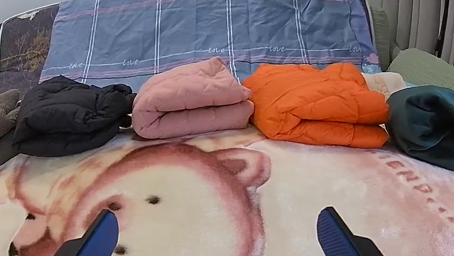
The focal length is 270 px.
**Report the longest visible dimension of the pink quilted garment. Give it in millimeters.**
207

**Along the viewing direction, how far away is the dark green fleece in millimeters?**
336

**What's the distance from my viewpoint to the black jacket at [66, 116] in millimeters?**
415

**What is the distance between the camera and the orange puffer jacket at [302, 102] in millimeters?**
408

